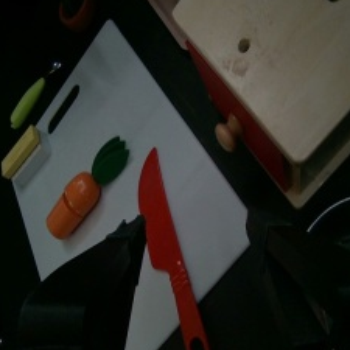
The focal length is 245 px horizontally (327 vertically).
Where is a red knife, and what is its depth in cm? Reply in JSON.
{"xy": [165, 252], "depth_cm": 27.4}
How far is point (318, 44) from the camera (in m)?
0.15
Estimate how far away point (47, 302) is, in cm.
7.2
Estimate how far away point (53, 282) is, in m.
0.08
